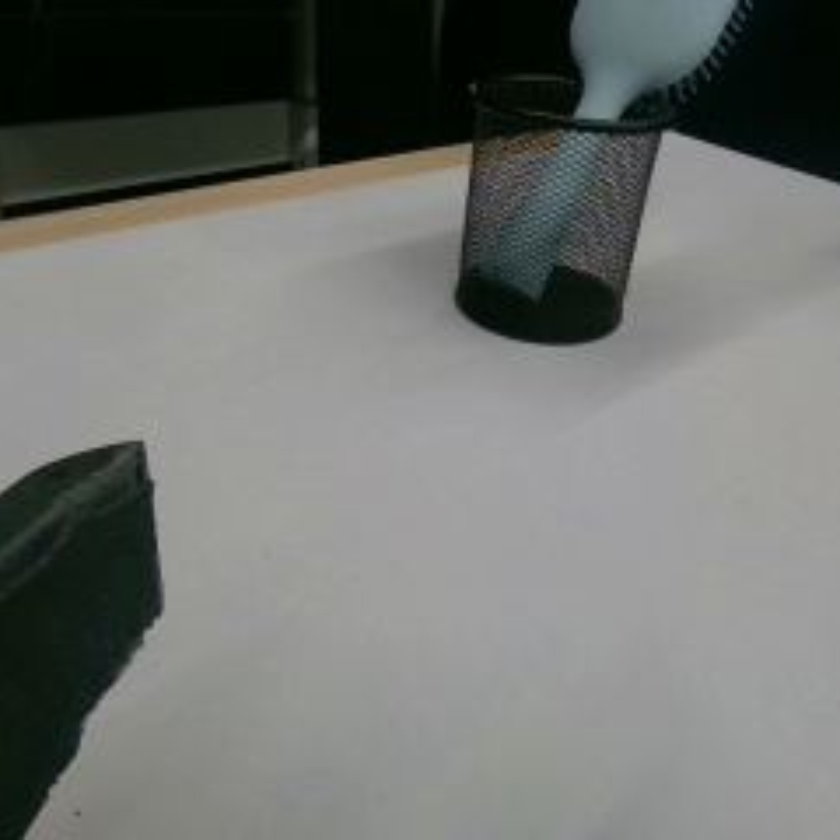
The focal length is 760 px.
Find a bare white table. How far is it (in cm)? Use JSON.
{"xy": [383, 526], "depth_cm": 24.2}
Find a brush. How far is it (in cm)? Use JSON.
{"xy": [635, 54], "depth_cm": 32.1}
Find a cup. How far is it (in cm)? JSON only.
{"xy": [561, 211], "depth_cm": 31.5}
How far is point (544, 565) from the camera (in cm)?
23.5
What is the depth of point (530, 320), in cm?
34.4
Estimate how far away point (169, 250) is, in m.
0.395
